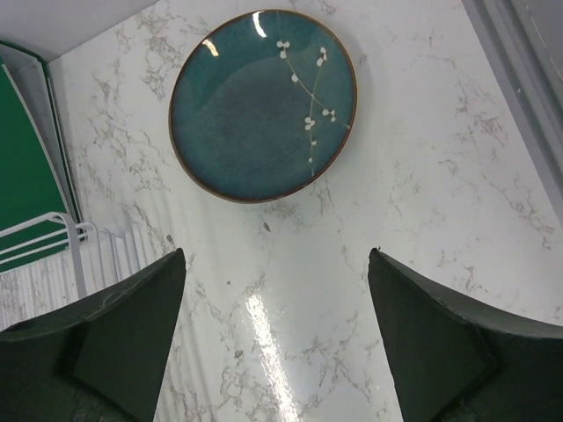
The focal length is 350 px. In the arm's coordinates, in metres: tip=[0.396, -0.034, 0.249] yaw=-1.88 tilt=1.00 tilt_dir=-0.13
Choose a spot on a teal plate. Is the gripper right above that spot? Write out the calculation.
Teal plate: pixel (263, 104)
Spot straight below the gripper: (338, 254)
Error right in the picture ≈ -0.078 m
Error up in the picture ≈ 0.170 m
Picture right, in the arm's axes = (cos(yaw), sin(yaw)) = (cos(-1.88), sin(-1.88)) = (-0.304, -0.953)
Picture up, in the arm's axes = (-sin(yaw), cos(yaw)) = (0.953, -0.304)
Move = error right * picture right + error up * picture up = -0.078 * (-0.304, -0.953) + 0.170 * (0.953, -0.304) = (0.186, 0.023) m
Target = tip + move = (0.396, -0.034) + (0.186, 0.023) = (0.582, -0.011) m
Length of the move = sqrt(0.186^2 + 0.023^2) = 0.187 m
Lined up (within 0.02 m)? 0.187 >= 0.02, so no
